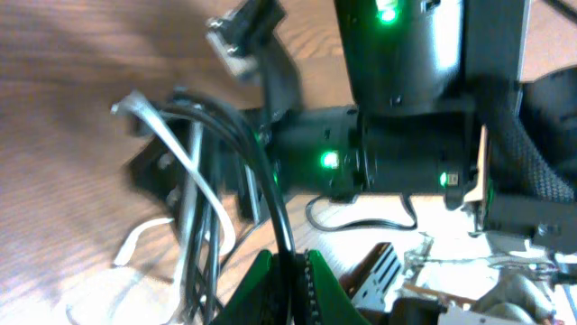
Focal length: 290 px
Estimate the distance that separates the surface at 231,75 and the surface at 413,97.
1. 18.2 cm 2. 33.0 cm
2
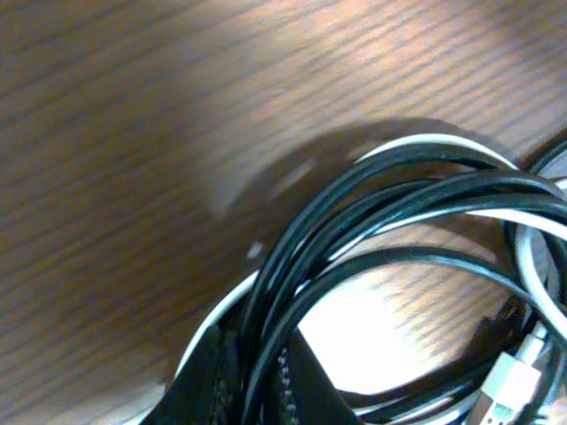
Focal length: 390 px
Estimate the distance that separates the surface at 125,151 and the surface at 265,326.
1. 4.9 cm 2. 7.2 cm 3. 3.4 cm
1
